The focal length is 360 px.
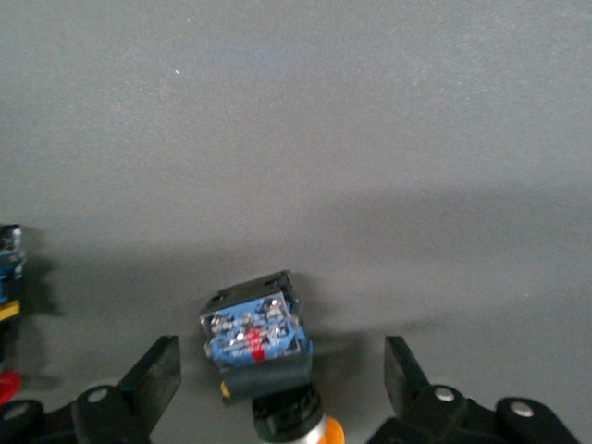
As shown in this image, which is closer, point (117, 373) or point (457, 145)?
point (457, 145)

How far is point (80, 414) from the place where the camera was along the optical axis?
3.82 inches

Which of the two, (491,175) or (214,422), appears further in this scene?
(214,422)

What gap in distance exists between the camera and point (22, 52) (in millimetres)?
147

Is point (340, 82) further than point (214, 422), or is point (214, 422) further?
point (214, 422)

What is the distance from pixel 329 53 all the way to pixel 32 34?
0.401ft

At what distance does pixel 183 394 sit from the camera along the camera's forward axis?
0.17m

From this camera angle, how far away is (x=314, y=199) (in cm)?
15.6

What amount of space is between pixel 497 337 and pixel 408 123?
0.11m

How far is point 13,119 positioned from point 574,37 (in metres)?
0.23

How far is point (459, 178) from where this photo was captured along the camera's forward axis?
0.15m

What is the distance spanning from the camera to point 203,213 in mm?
158

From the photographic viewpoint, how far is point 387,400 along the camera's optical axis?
6.76 inches

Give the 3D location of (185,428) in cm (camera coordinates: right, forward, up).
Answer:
(-5.6, 17.6, -10.2)

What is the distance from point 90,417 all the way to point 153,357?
0.04 meters

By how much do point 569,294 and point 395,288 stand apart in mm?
79

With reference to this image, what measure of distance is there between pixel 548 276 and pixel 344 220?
95mm

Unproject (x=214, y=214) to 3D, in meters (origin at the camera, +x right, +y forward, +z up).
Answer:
(-0.037, 0.158, 0.004)

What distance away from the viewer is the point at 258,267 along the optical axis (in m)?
0.16

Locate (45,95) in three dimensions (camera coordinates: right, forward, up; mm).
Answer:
(-107, 150, 54)

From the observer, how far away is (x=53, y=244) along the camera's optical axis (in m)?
0.16
